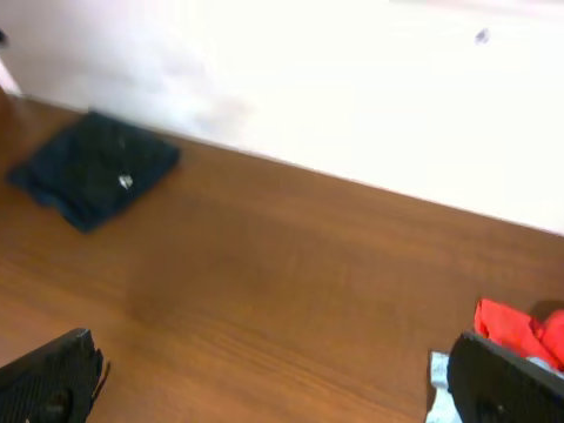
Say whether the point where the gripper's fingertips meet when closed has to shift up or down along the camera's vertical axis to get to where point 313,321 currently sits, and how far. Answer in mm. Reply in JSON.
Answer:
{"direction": "down", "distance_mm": 143}

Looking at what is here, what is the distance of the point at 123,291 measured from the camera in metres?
0.648

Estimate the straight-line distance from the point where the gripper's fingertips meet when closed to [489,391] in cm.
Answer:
4.8

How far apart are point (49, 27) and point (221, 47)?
41.6cm

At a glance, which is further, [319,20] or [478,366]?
[319,20]

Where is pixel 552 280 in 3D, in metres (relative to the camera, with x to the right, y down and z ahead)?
(0.468, 0.119, 0.666)

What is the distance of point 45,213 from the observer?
0.757 meters

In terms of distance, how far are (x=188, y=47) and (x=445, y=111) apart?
1.524 ft

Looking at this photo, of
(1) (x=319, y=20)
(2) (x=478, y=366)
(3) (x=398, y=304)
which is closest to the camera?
(2) (x=478, y=366)

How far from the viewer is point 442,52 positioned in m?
0.542

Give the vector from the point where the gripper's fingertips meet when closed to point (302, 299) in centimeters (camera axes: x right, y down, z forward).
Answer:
(3.7, 11.2, 54.7)

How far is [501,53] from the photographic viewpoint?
1.696ft

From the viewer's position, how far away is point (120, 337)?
1.961ft

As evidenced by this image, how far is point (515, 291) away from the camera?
651 mm

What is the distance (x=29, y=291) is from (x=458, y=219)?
798 mm

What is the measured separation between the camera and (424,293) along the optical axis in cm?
64.9

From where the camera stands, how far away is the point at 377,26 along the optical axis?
0.548 m

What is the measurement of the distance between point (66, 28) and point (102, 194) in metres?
0.363

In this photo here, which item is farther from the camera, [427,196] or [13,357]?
[427,196]

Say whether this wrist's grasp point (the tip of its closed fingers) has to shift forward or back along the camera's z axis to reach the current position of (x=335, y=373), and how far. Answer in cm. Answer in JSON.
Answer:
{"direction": "forward", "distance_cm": 47.3}

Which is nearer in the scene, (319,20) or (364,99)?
(319,20)

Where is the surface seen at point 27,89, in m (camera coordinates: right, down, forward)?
(-0.680, -0.325, 0.993)

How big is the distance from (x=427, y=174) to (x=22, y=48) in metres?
0.947

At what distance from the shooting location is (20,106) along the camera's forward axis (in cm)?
98.6

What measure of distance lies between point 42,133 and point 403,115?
0.837 meters

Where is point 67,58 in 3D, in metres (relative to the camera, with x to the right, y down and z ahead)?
(-0.484, -0.346, 0.841)

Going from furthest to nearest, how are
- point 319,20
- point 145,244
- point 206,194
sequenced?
point 206,194 → point 145,244 → point 319,20
